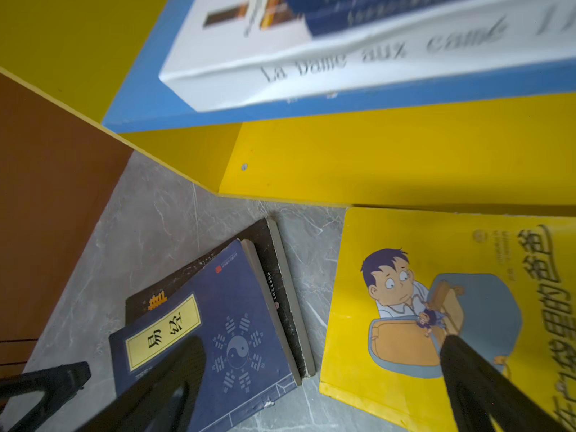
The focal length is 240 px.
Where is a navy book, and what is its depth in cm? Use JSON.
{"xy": [222, 308], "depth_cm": 23.2}
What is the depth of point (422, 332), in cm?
17.4
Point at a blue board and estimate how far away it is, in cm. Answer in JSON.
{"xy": [148, 107], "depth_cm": 18.1}
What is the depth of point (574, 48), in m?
0.071
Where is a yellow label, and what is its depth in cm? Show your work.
Position in the image: (179, 321)
Edges: (127, 357), (197, 308)
Size in the image = sqrt((197 - 127)**2 + (357 - 308)**2) = 85 px
Physical size ~ 9.2 cm
Distance from the camera = focal length * physical size / size in the image = 240 * 9.2 / 85 = 26.0 cm
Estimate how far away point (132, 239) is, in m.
0.373
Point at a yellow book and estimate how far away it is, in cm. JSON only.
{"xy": [553, 293], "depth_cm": 15.2}
